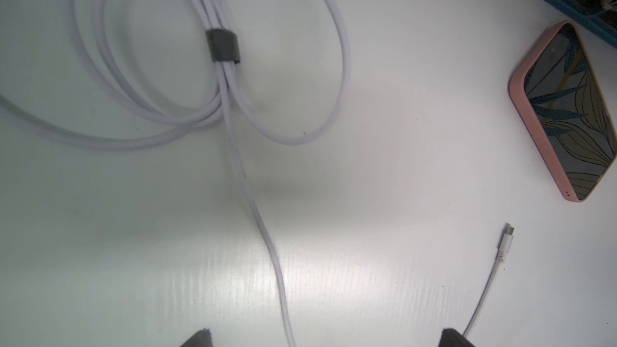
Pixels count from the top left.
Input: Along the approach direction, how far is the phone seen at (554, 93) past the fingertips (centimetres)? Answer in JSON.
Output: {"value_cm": 15.6}
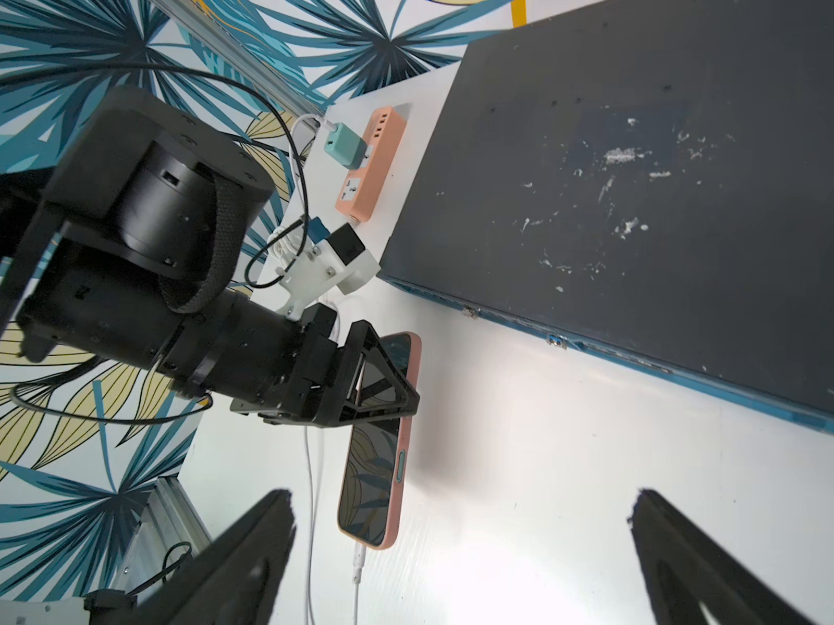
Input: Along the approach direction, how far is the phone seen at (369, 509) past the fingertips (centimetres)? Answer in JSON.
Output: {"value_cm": 10.8}
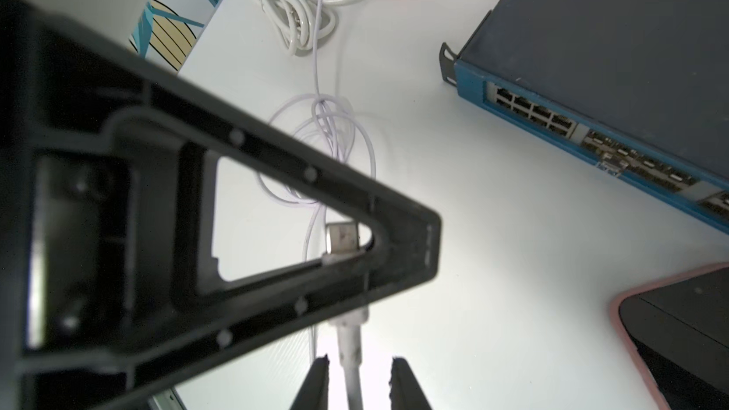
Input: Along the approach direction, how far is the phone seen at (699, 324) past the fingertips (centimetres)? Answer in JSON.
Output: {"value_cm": 6.0}
